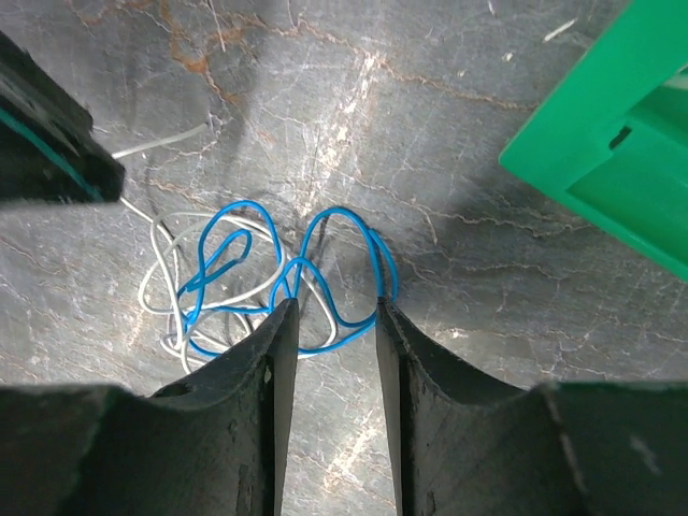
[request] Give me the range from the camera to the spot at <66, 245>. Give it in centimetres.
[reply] 20.7 centimetres
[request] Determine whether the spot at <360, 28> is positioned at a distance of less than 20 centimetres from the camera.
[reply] yes
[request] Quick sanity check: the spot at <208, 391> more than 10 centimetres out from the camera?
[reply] no
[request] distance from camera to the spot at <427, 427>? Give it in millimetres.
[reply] 70 millimetres
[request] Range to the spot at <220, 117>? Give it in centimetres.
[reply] 15.1 centimetres
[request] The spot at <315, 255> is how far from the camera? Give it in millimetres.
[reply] 158 millimetres
